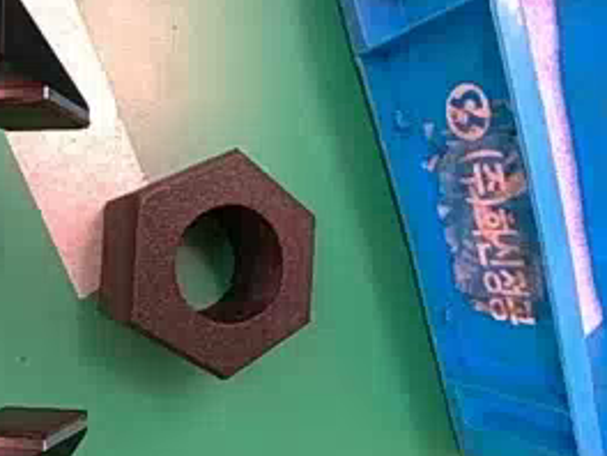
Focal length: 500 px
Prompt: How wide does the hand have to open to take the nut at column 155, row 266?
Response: 97 millimetres wide.

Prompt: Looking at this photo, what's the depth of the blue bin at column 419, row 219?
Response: About 317 millimetres from the camera.

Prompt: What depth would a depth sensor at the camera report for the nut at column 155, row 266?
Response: 191 millimetres.

